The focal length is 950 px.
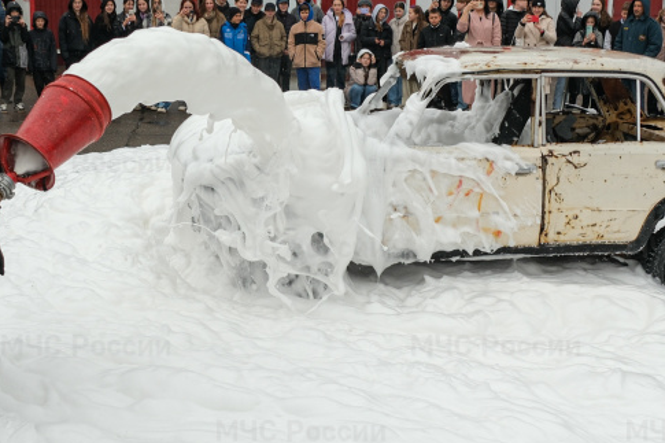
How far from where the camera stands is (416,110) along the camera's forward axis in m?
6.35

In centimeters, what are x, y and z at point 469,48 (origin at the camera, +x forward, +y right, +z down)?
(690, 100, -126)

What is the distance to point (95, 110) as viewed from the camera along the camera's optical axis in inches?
164

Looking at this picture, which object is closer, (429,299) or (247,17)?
(429,299)

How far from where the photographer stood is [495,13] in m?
13.5

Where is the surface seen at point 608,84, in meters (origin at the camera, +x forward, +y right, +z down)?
(7.01, 2.04, -1.02)

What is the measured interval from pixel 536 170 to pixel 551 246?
1.72ft

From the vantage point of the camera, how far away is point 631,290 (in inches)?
242

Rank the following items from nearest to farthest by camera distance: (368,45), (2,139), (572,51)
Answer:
(2,139)
(572,51)
(368,45)

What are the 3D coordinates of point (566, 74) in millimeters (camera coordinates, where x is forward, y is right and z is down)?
(6152, 1526, -955)

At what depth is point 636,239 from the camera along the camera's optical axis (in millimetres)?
6285

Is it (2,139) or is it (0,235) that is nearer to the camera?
(2,139)

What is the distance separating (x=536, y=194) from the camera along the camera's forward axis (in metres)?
6.11

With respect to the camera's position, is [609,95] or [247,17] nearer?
[609,95]

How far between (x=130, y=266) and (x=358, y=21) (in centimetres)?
861

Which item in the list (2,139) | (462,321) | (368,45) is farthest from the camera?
(368,45)

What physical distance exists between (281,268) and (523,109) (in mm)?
2147

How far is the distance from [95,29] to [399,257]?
365 inches

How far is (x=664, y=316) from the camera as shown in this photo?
5.86m

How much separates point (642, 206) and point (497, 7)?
7.87m

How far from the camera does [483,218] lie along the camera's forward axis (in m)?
6.11

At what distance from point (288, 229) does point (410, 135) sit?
52.0 inches

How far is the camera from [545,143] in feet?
20.2
